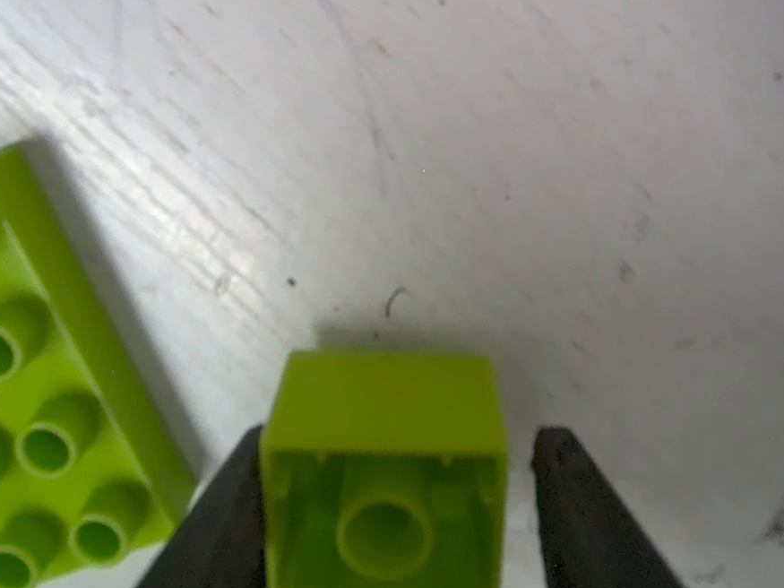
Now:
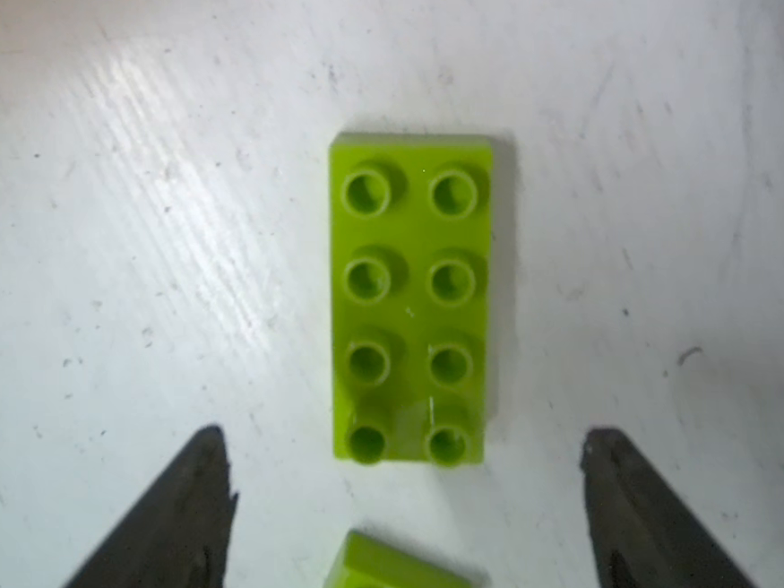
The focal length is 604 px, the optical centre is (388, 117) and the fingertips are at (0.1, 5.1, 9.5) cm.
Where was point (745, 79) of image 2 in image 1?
out of view
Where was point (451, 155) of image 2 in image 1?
out of view
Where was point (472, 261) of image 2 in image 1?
[7, 315]
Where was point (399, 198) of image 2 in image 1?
out of view
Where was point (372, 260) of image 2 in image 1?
out of view
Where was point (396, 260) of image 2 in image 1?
out of view
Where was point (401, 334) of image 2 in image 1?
out of view
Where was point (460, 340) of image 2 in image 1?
[38, 414]
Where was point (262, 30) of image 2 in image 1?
out of view
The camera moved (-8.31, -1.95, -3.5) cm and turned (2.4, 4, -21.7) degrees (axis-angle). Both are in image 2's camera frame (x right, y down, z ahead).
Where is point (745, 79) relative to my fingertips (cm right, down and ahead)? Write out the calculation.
Same point in image 1: out of view, so can't triangulate
Estimated depth ≈ 12.2 cm
Right of the camera = (x - centre x) · depth / focal length = (745 - 388) · 12.2 / 604 = 7.2 cm
Down from the camera = (y - centre y) · depth / focal length = (79 - 117) · 12.2 / 604 = -0.8 cm
Offset = (right, down, depth) - fingertips = (7.2, -0.8, 12.2) - (0.1, 5.1, 9.5) = (7.1, -5.9, 2.7) cm
Between the fingers? no
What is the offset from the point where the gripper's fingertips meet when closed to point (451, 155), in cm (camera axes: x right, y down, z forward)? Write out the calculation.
Same point in image 1: out of view, so can't triangulate
Estimated depth ≈ 11.7 cm
Right of the camera = (x - centre x) · depth / focal length = (451 - 388) · 11.7 / 604 = 1.2 cm
Down from the camera = (y - centre y) · depth / focal length = (155 - 117) · 11.7 / 604 = 0.7 cm
Offset = (right, down, depth) - fingertips = (1.2, 0.7, 11.7) - (0.1, 5.1, 9.5) = (1.1, -4.4, 2.2) cm
Between the fingers? no
